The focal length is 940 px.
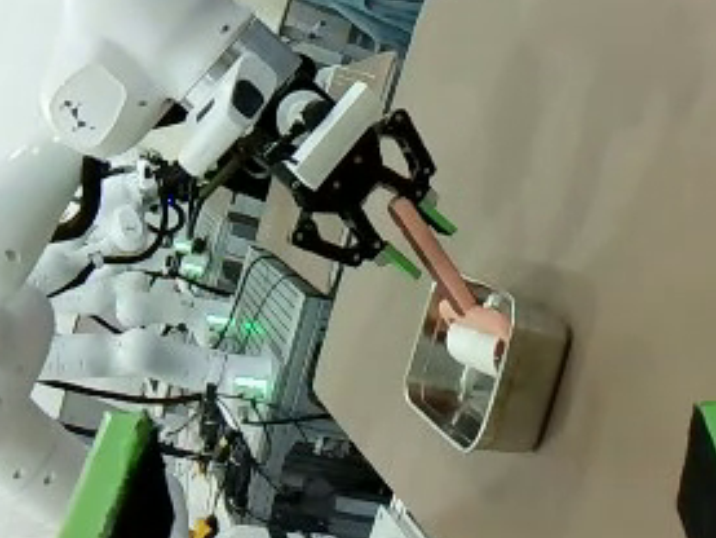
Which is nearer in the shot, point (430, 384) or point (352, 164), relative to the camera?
point (352, 164)

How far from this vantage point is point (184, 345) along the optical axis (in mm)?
2224

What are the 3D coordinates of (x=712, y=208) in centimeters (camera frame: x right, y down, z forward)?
(22.5, -3.7, 56.9)

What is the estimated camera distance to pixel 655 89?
2.192 ft

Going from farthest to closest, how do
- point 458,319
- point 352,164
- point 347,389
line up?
1. point 347,389
2. point 458,319
3. point 352,164

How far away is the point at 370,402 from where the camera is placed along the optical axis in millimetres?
1078

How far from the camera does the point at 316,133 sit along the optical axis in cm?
62.0

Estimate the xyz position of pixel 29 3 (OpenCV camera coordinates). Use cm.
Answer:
(-180.0, -139.3, 474.5)

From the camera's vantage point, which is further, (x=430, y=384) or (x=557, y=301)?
(x=430, y=384)

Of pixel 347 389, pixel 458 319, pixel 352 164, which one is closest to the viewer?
pixel 352 164

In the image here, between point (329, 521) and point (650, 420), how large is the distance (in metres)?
1.746

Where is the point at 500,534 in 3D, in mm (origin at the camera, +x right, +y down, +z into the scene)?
(110, 212, 723)

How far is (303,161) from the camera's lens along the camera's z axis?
0.621m

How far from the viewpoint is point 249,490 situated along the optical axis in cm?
226.4

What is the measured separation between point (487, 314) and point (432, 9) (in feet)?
2.196

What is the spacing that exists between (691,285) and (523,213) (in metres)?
0.276

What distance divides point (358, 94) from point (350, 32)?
9.503 ft

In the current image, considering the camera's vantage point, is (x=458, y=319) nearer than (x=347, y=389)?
Yes

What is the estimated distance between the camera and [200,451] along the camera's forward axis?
269.7 cm

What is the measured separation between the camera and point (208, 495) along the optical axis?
247.1 cm

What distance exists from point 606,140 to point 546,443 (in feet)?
0.792

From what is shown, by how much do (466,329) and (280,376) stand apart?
4.732 feet

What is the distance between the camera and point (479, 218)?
36.39 inches
